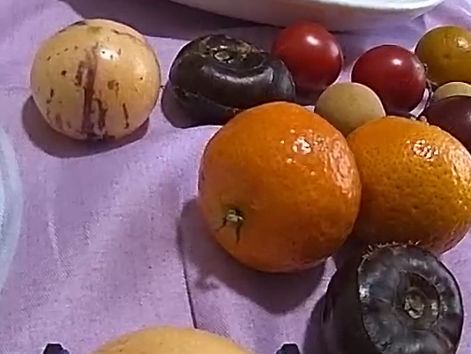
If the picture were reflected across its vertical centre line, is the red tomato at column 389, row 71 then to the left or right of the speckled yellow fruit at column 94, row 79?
Left
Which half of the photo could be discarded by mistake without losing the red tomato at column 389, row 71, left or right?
Left
